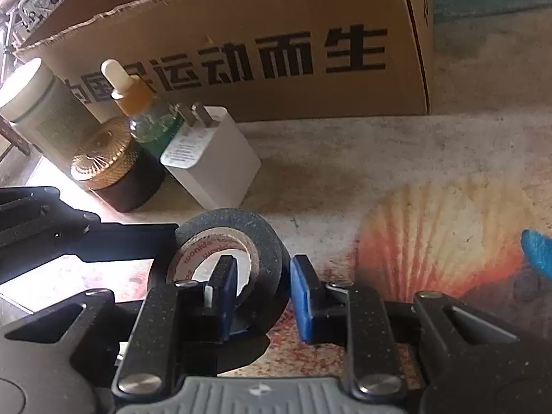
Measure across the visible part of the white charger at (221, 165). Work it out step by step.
True span: about 5.6 cm
Opposite edges: (183, 124), (246, 191)
Span in pixels = sqrt((246 - 183)^2 + (191 - 124)^2) = 92 px
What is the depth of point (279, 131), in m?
0.274
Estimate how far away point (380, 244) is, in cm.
20.2
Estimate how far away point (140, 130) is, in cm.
23.9
